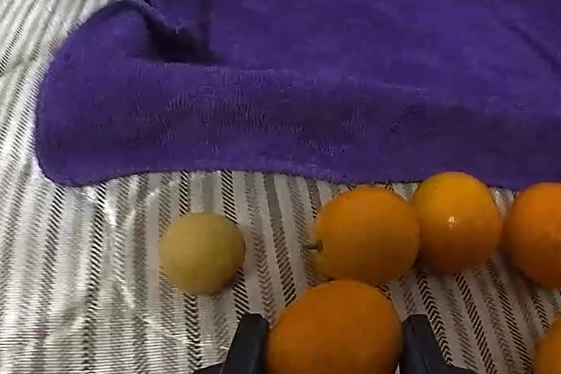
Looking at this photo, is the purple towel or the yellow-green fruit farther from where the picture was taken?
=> The purple towel.
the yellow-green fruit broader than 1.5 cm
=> Yes.
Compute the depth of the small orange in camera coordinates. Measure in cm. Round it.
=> 10 cm.
